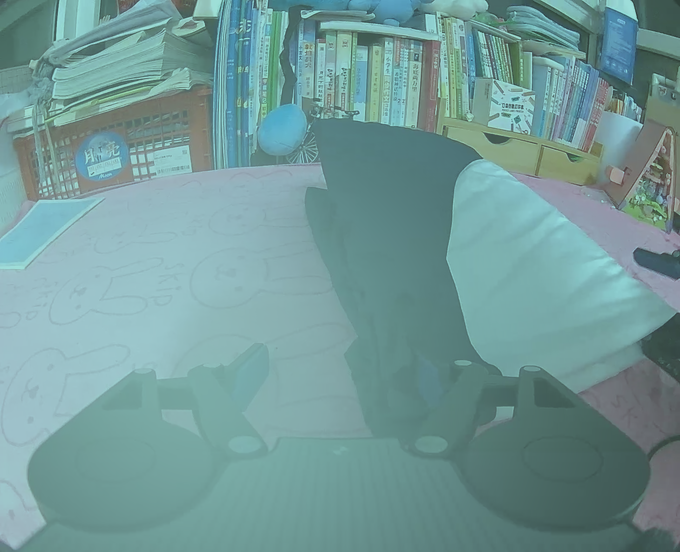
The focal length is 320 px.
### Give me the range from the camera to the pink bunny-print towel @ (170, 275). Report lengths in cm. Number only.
21.8

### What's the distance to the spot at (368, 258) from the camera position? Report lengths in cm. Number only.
18.8

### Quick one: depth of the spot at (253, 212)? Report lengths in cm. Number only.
30.9

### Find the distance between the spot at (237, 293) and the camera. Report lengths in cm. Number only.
20.5

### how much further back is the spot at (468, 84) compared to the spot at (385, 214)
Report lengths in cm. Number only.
28.5

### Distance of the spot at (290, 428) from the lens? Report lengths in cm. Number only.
12.9

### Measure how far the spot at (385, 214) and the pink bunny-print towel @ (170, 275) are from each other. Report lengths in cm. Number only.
16.5

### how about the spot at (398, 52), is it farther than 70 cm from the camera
no

